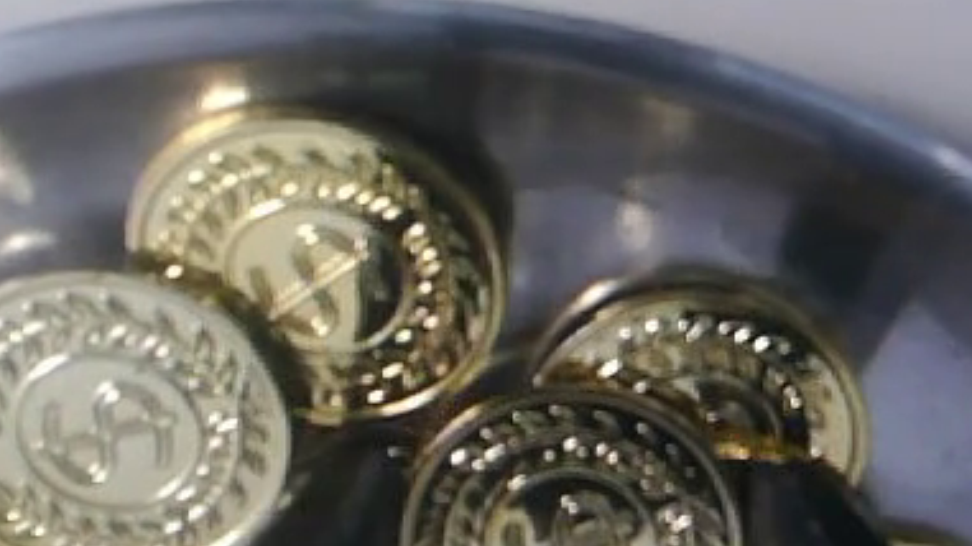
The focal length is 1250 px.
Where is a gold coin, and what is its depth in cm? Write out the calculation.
Position in the image: (330, 220)
Opposite edges: (201, 125), (465, 381)
Span in the image = √((465 - 201)² + (381 - 125)²) = 368 px
True span ≈ 3.4 cm
Depth = focal length × true span / span in the image = 1250 × 3.4 / 368 = 11.5 cm
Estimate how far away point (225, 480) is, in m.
0.122
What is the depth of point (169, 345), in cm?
11.7
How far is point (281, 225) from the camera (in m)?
0.114
